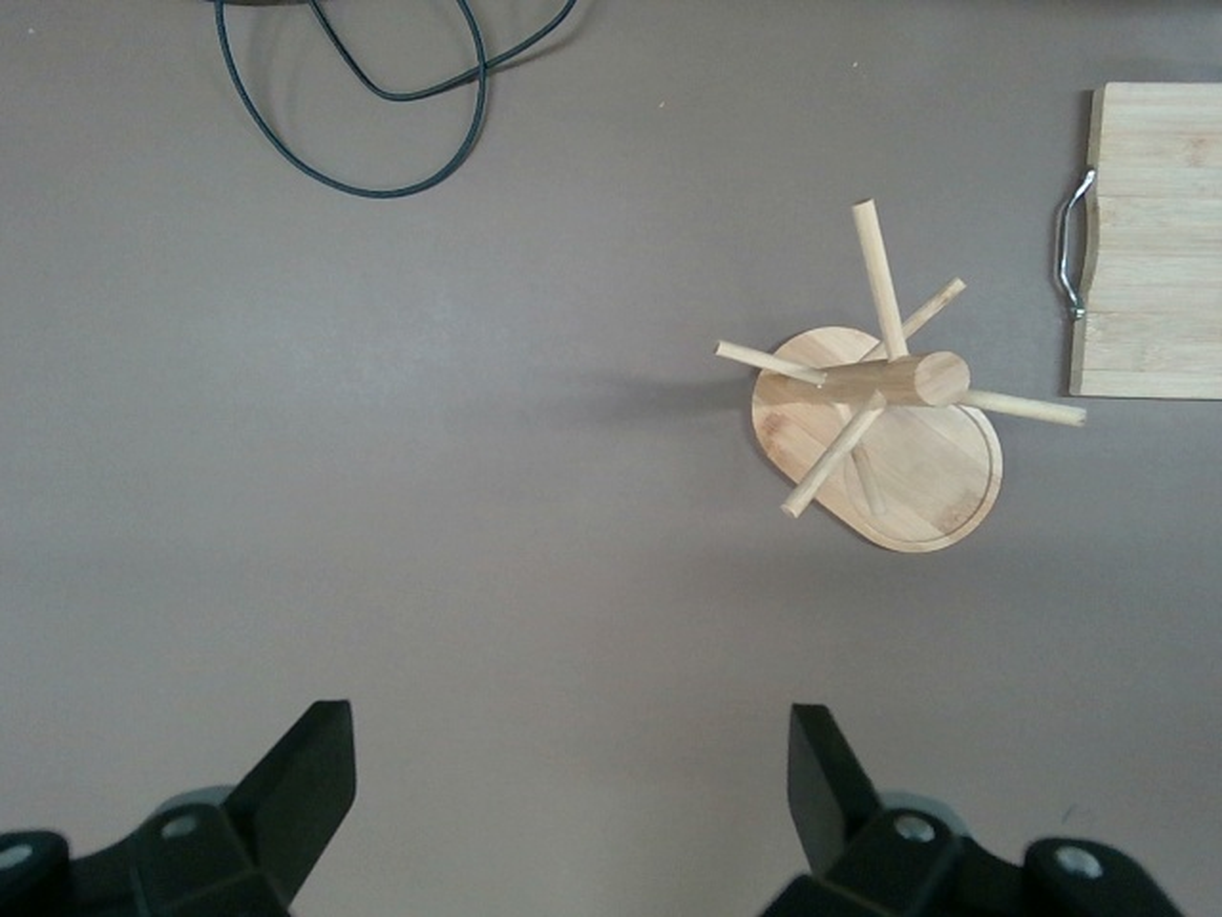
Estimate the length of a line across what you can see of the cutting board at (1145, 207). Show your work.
Physical size ≈ 23.7 cm
Edges: (1145, 85), (1145, 396)
Apparent size = 396 − 85 = 311 px
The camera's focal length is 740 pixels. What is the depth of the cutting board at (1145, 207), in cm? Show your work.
Distance from the camera = focal length × physical size / apparent size = 740 × 23.7 / 311 = 56.4 cm
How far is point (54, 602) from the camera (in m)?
0.65
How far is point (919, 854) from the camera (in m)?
0.10
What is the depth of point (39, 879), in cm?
9.4
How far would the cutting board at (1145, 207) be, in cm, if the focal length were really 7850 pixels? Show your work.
Distance from the camera = focal length × physical size / apparent size = 7850 × 23.7 / 311 = 598.2 cm
